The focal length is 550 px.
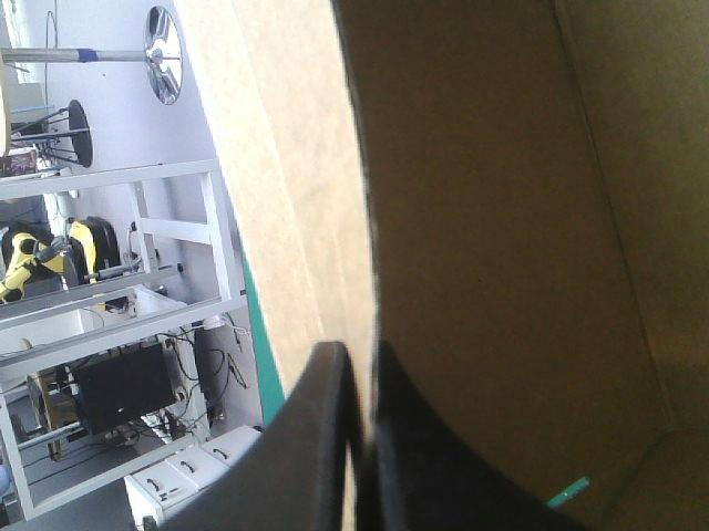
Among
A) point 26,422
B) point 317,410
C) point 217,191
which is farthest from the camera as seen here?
point 26,422

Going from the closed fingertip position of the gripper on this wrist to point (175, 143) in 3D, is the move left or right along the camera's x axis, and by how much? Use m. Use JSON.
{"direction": "left", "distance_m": 0.866}

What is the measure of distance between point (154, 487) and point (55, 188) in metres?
1.178

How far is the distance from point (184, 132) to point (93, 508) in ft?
6.772

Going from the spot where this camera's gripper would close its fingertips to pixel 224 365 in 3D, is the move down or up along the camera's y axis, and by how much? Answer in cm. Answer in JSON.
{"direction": "down", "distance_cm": 60.9}

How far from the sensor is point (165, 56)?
2629mm

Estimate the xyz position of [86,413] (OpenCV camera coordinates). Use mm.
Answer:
(-1265, 845, 2664)

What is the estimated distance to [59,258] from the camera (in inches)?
143.28

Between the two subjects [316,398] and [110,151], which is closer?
[316,398]

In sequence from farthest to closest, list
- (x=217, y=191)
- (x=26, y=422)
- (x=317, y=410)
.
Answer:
(x=26, y=422) → (x=217, y=191) → (x=317, y=410)

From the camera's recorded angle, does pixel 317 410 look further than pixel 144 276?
No

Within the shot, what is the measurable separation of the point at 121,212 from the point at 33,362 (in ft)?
5.986

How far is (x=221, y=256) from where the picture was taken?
2.192 metres

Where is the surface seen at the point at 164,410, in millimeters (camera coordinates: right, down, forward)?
(-1042, 974, 3102)

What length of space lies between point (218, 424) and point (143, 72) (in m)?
1.892

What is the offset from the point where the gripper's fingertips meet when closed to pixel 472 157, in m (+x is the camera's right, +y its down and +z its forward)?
(0.036, -0.057, 0.050)

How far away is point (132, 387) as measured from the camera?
9.172 feet

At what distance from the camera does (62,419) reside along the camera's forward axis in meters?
2.927

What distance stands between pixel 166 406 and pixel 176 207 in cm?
107.6

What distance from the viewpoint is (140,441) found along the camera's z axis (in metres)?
3.216

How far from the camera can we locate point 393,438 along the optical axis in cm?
7.9

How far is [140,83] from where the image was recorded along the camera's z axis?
290.9 centimetres

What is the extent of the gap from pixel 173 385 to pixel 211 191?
4.270ft

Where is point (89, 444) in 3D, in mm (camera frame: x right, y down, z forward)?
(-1455, 1153, 3091)

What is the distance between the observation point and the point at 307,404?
0.294ft

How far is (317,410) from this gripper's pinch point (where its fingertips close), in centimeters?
3.3

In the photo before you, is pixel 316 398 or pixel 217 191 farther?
pixel 217 191
